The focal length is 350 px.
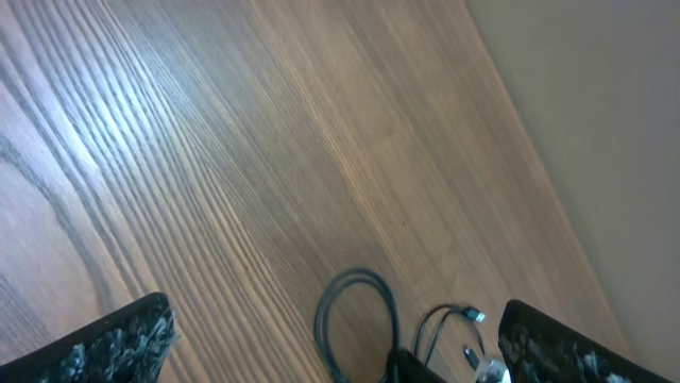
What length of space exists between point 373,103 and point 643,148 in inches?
16.17

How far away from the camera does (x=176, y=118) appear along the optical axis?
0.297m

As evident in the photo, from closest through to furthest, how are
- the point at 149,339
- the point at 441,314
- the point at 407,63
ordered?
the point at 149,339
the point at 441,314
the point at 407,63

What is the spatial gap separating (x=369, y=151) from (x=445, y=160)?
4.97 inches

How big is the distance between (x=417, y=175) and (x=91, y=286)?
1.125ft

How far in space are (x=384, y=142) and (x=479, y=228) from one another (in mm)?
188

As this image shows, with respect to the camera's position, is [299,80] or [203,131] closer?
[203,131]

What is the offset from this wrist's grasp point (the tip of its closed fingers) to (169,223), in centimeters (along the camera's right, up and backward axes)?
(-13.8, 0.8, -18.4)

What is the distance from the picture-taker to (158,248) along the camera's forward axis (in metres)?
0.272

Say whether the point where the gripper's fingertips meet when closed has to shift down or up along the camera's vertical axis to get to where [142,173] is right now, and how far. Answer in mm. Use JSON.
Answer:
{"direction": "up", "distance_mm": 49}

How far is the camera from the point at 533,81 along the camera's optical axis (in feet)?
1.821

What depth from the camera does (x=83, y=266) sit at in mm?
245

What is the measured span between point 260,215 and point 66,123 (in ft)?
0.536

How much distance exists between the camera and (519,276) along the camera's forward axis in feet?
1.637

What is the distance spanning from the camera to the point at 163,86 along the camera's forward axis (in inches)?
11.62

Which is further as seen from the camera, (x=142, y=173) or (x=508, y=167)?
(x=508, y=167)

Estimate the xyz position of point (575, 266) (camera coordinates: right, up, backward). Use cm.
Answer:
(40.2, -12.7, -58.4)

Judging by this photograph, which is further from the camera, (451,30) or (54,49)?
(451,30)

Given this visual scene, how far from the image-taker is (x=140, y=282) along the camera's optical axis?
262 millimetres

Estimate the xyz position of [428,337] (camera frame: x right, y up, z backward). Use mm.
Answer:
(101, -166, -393)

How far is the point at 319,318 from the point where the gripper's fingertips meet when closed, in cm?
25.1

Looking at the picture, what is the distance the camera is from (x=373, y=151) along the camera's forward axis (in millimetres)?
402

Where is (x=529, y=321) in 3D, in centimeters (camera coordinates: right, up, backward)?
(4.6, -3.1, -8.2)

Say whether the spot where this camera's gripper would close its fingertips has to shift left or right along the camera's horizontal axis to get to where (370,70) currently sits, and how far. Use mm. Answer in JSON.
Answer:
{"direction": "right", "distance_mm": 37}

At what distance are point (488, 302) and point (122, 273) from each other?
1.376 feet

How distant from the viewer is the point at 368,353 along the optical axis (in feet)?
1.149

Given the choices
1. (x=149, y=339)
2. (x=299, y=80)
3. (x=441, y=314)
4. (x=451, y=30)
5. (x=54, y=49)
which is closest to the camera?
(x=149, y=339)
